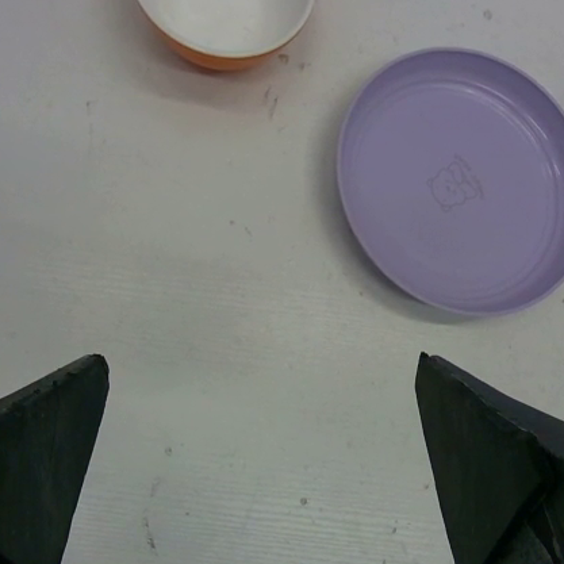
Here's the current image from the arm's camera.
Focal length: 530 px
> Tool tip moves 20 centimetres along its heading. Still short of the bowl near 221,22 afterwards?
yes
> Tool tip moves 50 centimetres along its heading. Still short of the lilac plate near 464,172 afterwards?
no
> left or right of the gripper, the lilac plate near 464,172?
right
> The bowl near 221,22 sideways from the fingers: how far (centimeters)? No need to be exact. Don't use digits.
four centimetres to the left
